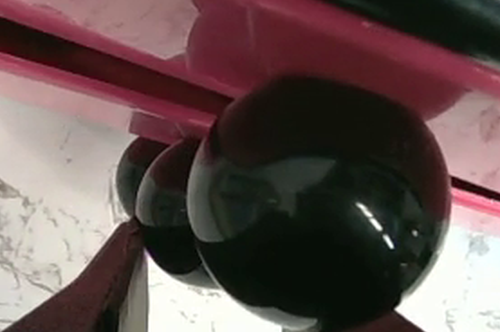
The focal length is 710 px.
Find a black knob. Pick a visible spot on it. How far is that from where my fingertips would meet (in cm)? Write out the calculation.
Where the fingertips would meet: at (219, 239), depth ≈ 14.9 cm
Black knob: at (318, 183), depth ≈ 7.5 cm
Ahead = object depth - fingertip depth = 7.5 - 14.9 = -7.4 cm
Right of the fingertips ≈ 1.1 cm
Down from the fingertips ≈ -1.5 cm
Total distance = √(ahead² + right² + down²) = √((-7.4)² + 1.1² + (-1.5)²) = 7.6 cm
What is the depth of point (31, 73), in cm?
10.7
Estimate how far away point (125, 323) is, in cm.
11.7
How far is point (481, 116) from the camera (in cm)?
7.3
